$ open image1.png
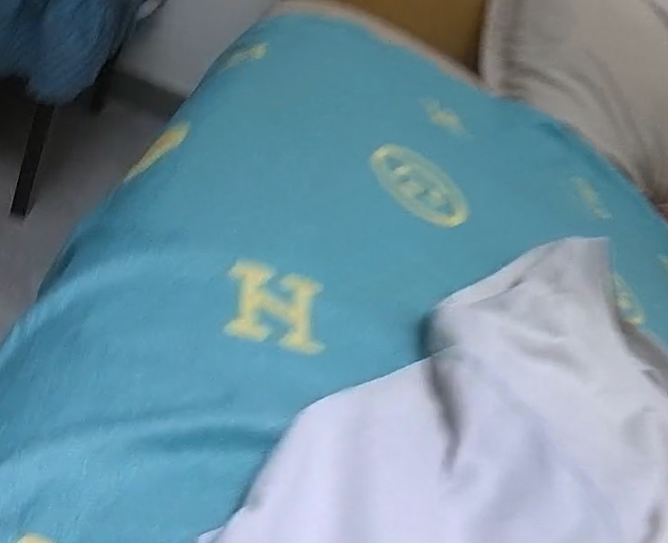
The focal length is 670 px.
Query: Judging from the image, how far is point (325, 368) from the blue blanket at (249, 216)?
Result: Around 4.1 in
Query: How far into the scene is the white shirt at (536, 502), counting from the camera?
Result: Around 9.6 in
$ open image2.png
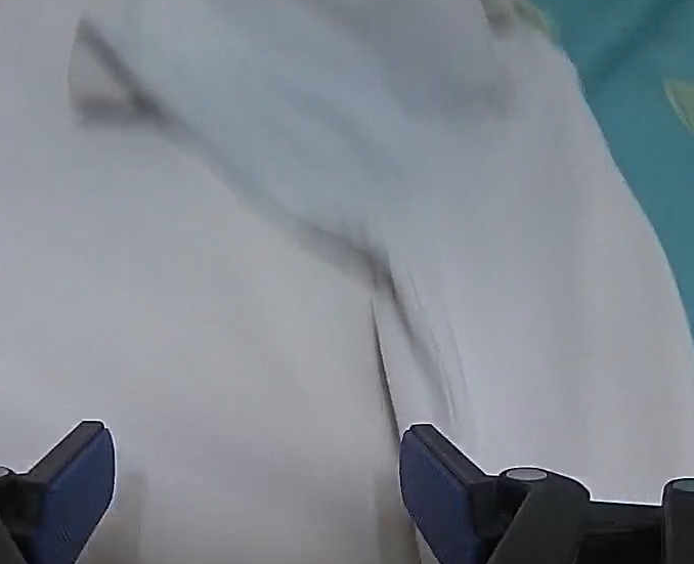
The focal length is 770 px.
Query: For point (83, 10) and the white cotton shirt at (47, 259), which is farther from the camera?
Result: Point (83, 10)
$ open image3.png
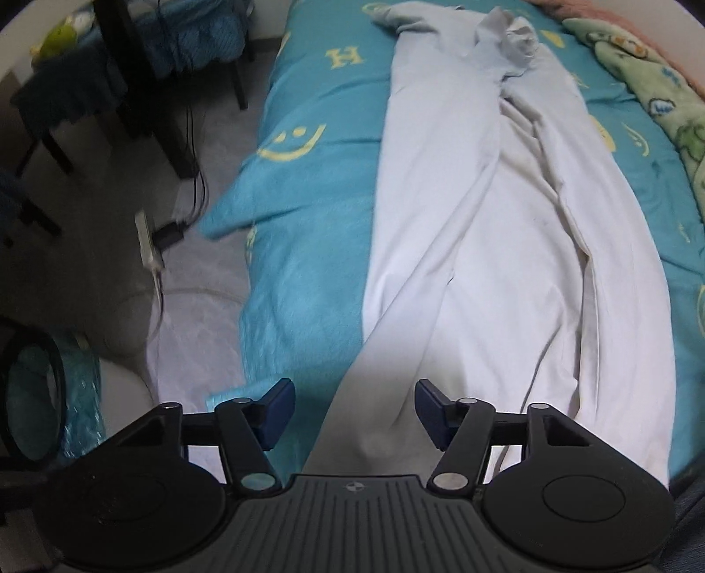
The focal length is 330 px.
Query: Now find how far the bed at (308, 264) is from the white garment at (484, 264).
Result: Around 4.8 in
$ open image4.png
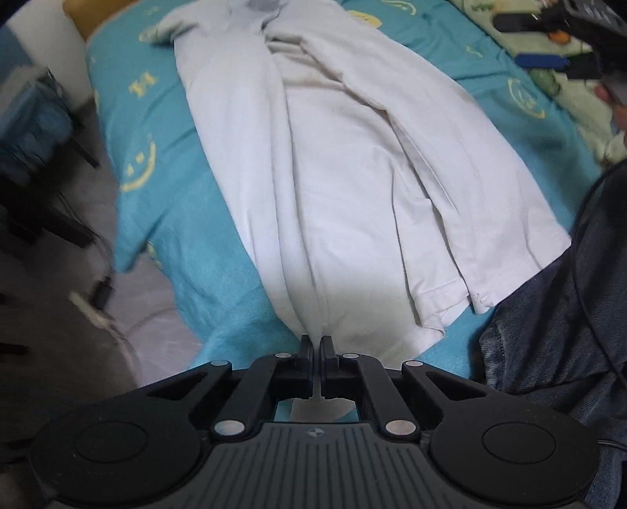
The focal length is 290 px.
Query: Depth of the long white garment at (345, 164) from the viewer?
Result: Around 9.3 in
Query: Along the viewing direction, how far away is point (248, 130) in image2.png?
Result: Around 10.9 in
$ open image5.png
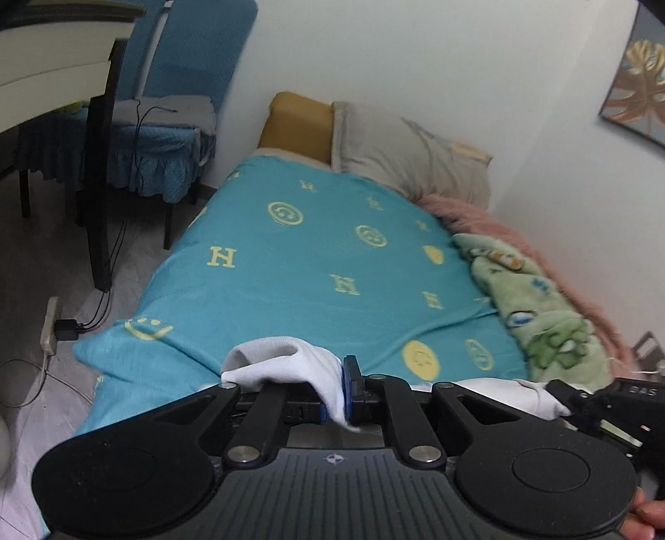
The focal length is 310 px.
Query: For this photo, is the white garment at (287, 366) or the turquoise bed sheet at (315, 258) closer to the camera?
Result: The white garment
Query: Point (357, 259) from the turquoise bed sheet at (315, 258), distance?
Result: Around 3.7 in
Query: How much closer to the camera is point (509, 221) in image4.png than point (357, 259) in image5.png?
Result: 15.2 in
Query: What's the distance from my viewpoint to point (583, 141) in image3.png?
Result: Around 9.7 in
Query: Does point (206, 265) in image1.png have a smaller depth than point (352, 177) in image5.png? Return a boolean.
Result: True
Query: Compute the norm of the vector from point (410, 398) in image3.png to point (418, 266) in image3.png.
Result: Around 3.1 in
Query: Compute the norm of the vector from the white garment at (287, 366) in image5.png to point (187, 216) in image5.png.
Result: Around 48.0 in
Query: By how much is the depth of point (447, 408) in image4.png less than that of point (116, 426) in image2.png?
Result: 5.7 in
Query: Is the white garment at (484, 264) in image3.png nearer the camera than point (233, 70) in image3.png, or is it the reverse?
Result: The white garment at (484, 264) in image3.png
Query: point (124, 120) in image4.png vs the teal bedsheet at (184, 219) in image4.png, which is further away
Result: Point (124, 120) in image4.png
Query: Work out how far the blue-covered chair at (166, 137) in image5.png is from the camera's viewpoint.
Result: Around 27.7 in
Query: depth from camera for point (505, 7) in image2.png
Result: Around 14.2 in
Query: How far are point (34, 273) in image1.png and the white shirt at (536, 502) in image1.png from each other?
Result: Around 27.1 in
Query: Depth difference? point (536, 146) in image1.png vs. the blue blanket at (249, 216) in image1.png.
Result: Around 14.4 in
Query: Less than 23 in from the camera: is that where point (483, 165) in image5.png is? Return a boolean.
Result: False
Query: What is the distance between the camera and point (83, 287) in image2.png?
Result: Around 9.1 in
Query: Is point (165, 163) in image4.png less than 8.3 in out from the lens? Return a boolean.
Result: False
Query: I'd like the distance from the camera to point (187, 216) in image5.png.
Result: Around 44.2 in
